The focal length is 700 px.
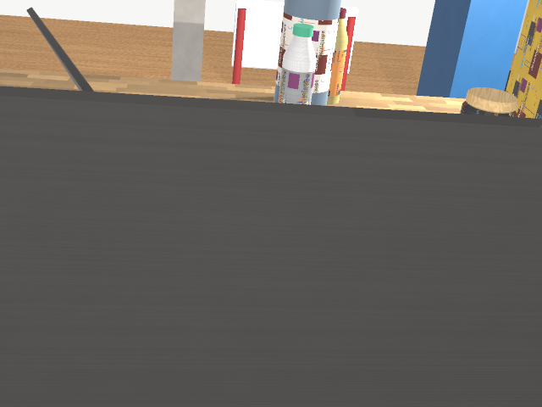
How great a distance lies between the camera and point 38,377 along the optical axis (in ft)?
1.842

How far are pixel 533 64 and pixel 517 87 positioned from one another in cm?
5.2

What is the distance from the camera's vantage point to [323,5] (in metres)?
1.057

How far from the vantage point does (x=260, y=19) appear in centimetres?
238.9

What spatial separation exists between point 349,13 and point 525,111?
1.481m

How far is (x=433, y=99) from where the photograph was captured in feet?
4.230

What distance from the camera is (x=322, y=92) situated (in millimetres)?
1129

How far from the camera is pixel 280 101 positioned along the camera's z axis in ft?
3.493

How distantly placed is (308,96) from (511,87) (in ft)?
1.032

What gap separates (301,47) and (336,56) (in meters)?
0.157

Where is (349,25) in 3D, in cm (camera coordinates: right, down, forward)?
(27.0, -61.4, 242.4)

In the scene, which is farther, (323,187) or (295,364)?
(295,364)

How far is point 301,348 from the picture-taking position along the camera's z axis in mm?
578

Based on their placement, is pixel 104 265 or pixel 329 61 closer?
pixel 104 265

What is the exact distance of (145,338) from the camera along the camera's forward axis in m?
0.555

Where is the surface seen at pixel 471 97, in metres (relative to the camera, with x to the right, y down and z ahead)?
(0.270, -0.142, 0.947)

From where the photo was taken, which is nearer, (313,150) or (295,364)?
(313,150)
